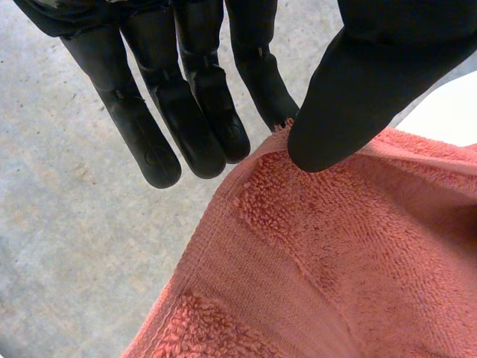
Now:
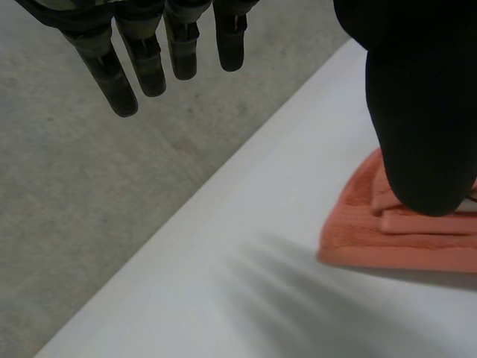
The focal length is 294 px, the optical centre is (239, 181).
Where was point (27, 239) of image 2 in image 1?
[125, 280]
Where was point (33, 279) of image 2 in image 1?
[126, 319]
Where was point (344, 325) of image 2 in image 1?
out of view
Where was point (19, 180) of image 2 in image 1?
[124, 225]
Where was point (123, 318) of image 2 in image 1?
out of view
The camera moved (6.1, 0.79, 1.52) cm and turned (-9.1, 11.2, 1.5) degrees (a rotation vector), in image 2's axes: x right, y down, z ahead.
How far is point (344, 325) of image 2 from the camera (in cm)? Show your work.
Match in image 1: out of view, so can't triangulate
Estimated depth ~ 21.7 cm
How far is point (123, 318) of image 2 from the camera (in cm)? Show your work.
Match in image 1: out of view, so can't triangulate
Estimated depth ~ 44.9 cm
